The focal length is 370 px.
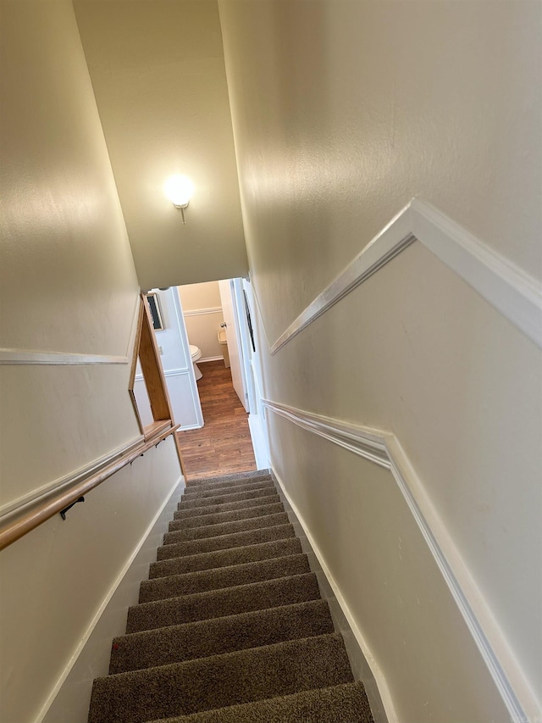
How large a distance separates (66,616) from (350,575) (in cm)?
102

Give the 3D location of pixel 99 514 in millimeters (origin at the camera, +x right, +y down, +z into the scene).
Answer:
(-799, 714, 1743)

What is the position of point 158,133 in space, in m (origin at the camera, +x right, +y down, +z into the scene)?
(-0.97, -1.97, 3.24)

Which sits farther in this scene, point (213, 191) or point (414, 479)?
point (213, 191)

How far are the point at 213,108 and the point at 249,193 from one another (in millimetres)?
1047

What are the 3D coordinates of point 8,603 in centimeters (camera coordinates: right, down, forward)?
(-74, 68, 105)

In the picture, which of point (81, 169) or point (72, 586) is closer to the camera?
point (72, 586)

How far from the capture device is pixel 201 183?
11.4 feet

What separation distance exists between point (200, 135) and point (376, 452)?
338 cm

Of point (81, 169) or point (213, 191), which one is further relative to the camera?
point (213, 191)

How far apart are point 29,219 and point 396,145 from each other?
1.52 m

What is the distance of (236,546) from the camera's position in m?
2.41

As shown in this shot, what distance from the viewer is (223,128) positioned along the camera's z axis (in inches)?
129

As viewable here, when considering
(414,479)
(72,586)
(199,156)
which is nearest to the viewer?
(414,479)

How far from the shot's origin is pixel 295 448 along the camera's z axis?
228 cm

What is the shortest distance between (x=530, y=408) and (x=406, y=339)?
283 millimetres

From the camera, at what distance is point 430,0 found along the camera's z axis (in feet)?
1.63

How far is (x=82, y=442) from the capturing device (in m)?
1.71

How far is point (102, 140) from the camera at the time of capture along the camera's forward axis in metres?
3.05

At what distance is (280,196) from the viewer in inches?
65.7

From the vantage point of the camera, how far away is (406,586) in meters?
0.84

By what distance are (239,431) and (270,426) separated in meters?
2.62

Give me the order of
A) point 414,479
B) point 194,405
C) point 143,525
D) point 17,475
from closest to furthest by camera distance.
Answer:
point 414,479, point 17,475, point 143,525, point 194,405
